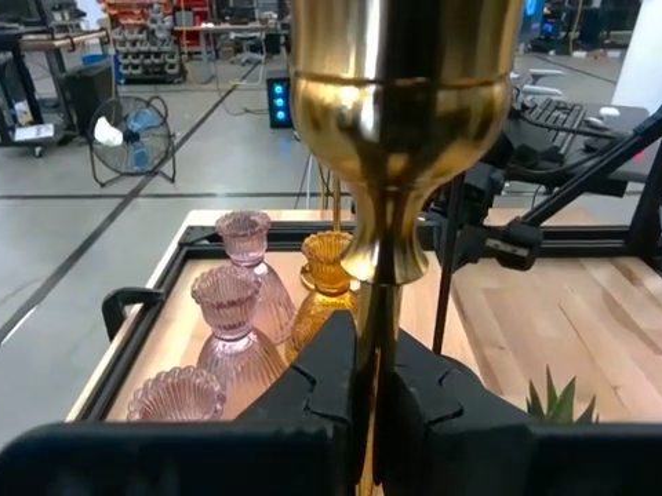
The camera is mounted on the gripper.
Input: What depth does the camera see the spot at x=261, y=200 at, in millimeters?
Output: 2736
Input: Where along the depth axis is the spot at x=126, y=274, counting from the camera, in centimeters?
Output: 207.3
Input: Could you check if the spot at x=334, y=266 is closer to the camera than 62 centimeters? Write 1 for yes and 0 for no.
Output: 1
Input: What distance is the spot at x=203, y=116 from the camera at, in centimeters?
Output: 410.9
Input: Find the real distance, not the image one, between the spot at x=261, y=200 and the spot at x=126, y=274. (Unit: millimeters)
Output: 951
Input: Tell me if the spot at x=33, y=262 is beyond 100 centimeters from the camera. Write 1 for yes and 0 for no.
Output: 1
